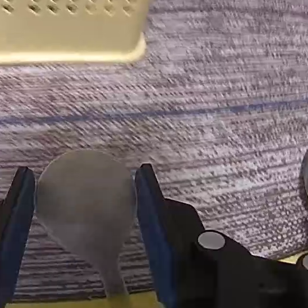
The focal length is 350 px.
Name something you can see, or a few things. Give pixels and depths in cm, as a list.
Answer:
- matte grey spoon (87, 207): 12.3 cm

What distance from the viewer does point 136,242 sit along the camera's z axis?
15.0 cm

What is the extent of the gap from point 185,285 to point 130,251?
7.4cm

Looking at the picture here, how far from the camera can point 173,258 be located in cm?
8.2

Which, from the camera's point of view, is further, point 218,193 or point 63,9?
point 218,193

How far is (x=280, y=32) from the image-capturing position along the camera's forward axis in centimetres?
23.0

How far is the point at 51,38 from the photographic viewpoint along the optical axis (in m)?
0.165

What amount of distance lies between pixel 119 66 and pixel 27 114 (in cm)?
5.7

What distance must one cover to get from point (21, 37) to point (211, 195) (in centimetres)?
12.2

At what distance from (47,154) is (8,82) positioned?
46mm

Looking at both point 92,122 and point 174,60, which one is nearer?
point 92,122

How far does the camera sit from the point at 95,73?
18.3cm

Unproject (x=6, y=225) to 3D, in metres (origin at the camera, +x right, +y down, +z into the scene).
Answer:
(-0.037, 0.020, 0.085)

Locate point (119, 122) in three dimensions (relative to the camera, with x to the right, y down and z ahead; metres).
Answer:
(-0.017, -0.016, 0.173)

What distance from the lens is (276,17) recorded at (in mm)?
238

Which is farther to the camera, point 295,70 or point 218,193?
point 295,70

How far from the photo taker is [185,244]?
0.087 meters

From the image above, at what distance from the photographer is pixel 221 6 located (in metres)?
0.229
